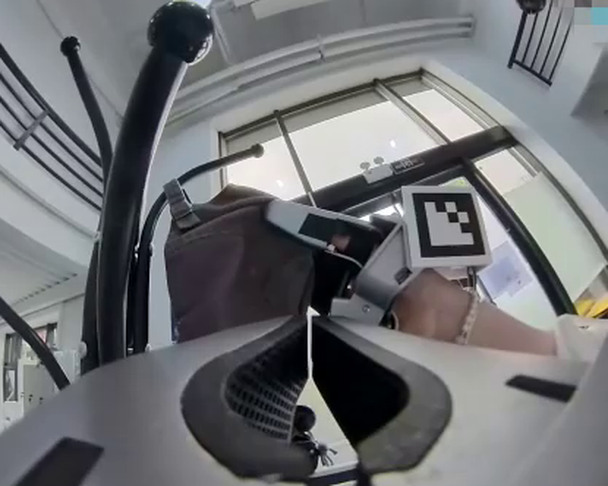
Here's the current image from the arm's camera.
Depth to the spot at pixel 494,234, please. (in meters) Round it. ~1.59 meters.
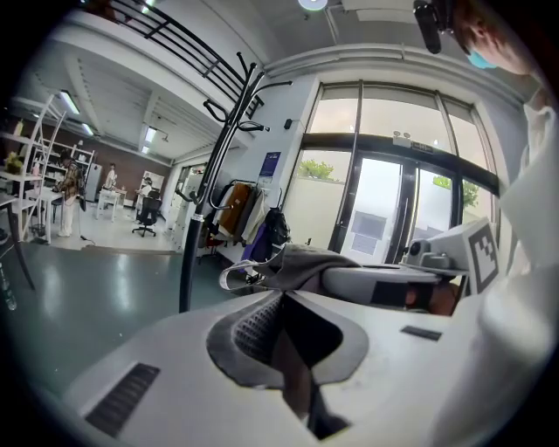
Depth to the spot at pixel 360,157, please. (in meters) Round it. ~1.67 meters.
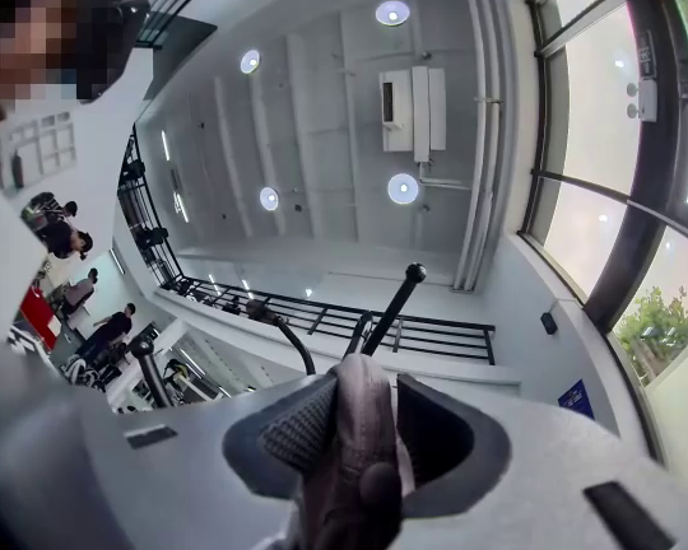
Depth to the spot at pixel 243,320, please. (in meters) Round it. ~2.83 meters.
